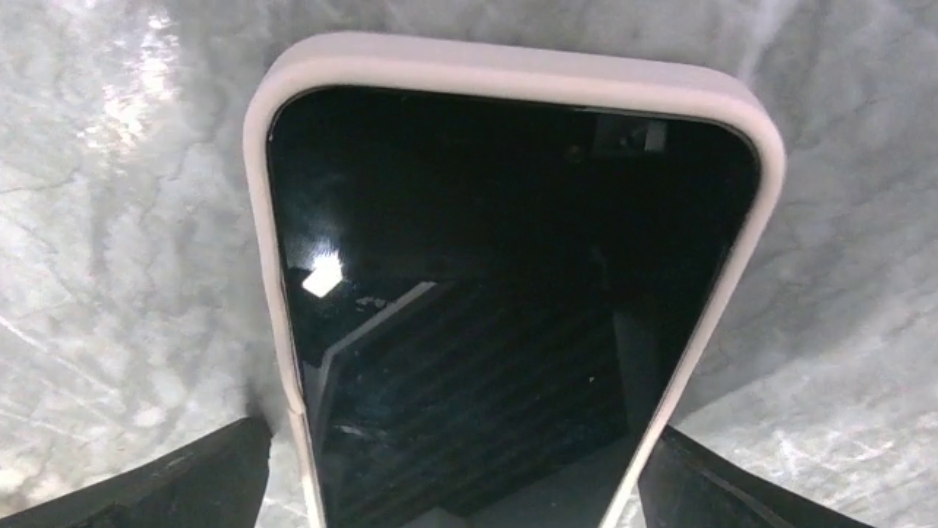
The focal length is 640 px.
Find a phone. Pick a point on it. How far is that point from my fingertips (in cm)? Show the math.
Where the fingertips would meet: pixel (446, 428), depth ≈ 14.9 cm
Phone: pixel (512, 196), depth ≈ 9.6 cm
Ahead = object depth - fingertip depth = 9.6 - 14.9 = -5.3 cm
Right of the fingertips ≈ 1.2 cm
Down from the fingertips ≈ -4.2 cm
Distance = √(ahead² + right² + down²) = √((-5.3)² + 1.2² + (-4.2)²) = 6.9 cm
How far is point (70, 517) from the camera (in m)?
0.085
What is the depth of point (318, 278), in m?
0.108
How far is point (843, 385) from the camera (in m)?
0.138
